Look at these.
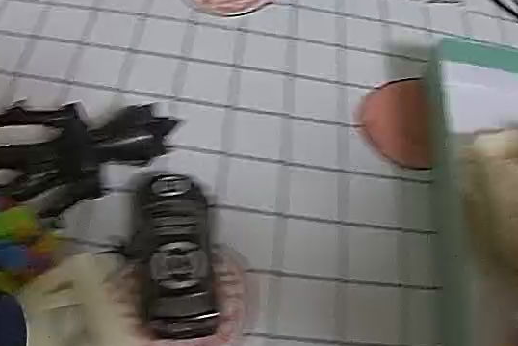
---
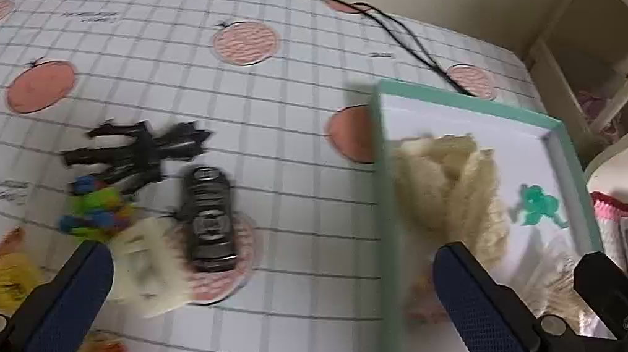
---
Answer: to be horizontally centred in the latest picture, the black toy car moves right.
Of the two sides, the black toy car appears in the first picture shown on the left.
